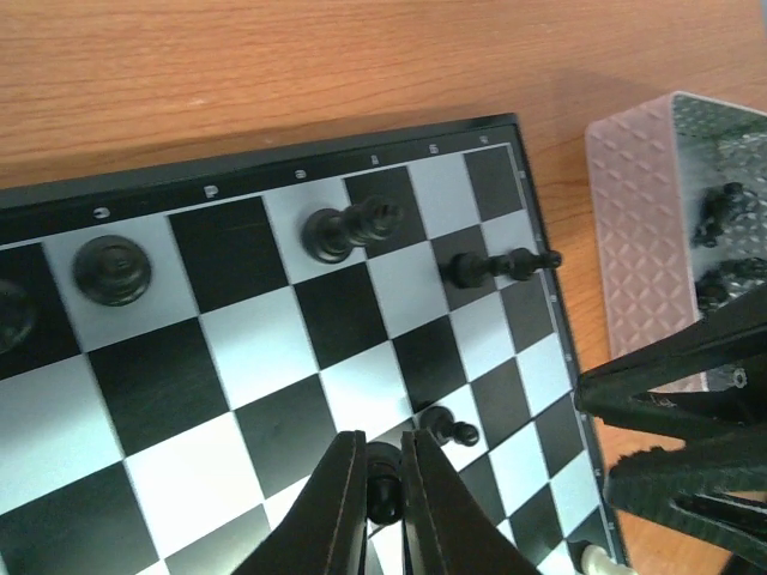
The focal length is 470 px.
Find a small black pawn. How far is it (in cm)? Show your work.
Position in the image: (438, 419)
Edges: (423, 414), (472, 445)
Apparent size = √((472 - 423)² + (445 - 414)²) = 58 px
Real size ≈ 2.2 cm
Distance from the camera = focal length × real size / apparent size = 470 × 2.2 / 58 = 17.8 cm
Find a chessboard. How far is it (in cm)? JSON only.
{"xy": [171, 416], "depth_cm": 13.7}
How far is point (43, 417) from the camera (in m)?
0.121
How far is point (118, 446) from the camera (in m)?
0.129
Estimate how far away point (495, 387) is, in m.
0.208
